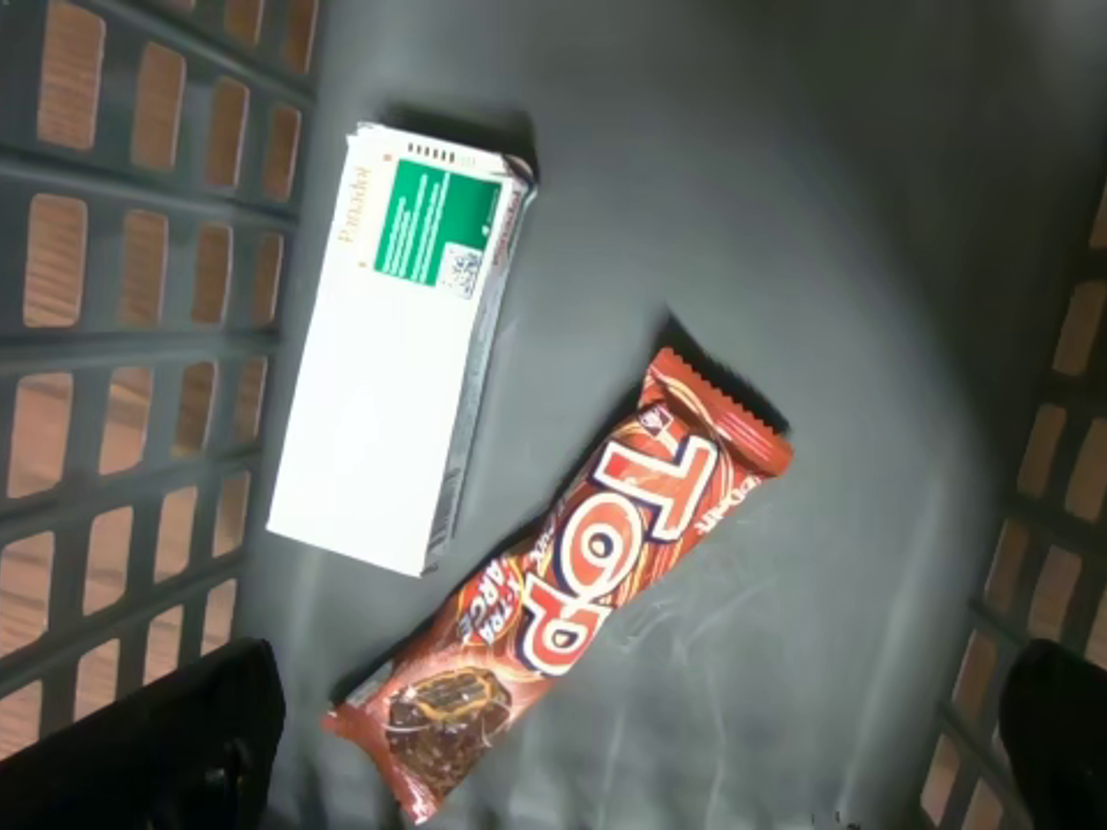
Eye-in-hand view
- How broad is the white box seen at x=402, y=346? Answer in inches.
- about 2.0in
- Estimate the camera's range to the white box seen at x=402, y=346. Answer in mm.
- about 222mm
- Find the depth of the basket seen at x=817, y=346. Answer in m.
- about 0.241m
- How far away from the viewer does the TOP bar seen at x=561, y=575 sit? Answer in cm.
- about 23.1cm
